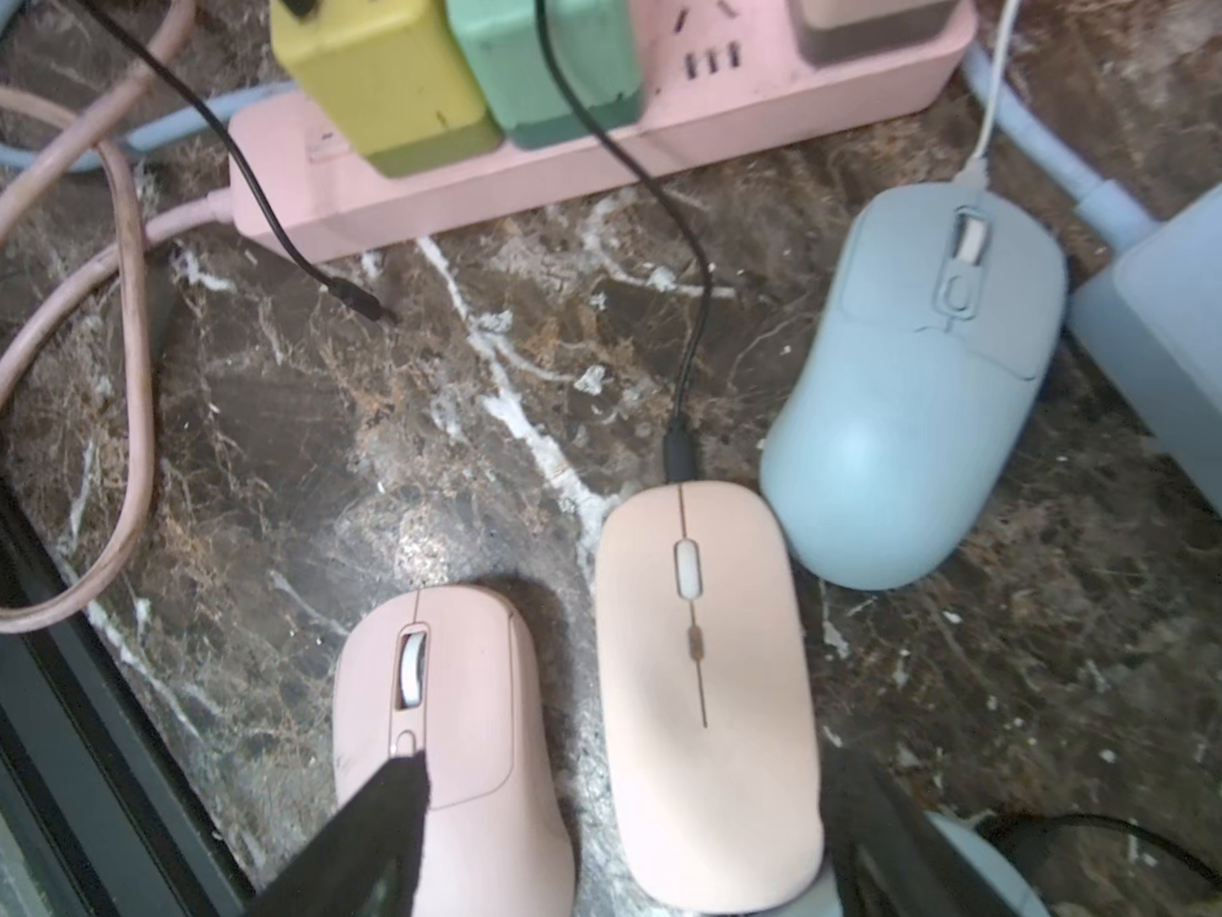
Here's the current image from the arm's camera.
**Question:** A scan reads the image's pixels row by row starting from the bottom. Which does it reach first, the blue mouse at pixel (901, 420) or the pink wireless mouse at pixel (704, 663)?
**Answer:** The pink wireless mouse

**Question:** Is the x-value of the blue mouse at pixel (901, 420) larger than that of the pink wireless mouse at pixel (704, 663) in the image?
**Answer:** Yes

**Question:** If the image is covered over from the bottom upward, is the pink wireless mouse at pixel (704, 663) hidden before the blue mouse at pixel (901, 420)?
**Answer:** Yes

